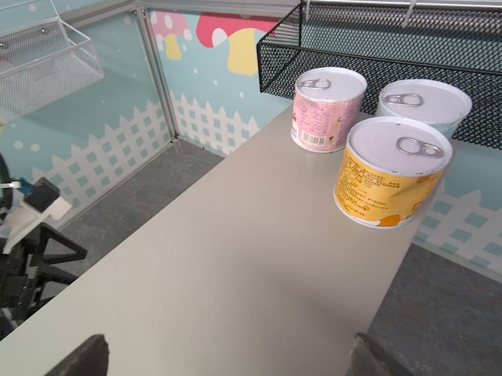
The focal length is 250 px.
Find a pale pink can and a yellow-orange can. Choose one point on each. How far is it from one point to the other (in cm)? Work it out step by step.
Pale pink can: pixel (331, 89), depth ≈ 27.1 cm
Yellow-orange can: pixel (397, 157), depth ≈ 19.7 cm
Difference in the image plane ≈ 8.7 cm
Depth difference = 27.1 - 19.7 = 7.4 cm
Distance = √(difference in the image plane² + depth difference²) = √(8.7² + 7.4²) = 11.4 cm
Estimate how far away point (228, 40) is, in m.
0.644
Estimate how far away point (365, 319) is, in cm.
18.1
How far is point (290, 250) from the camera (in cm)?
22.2
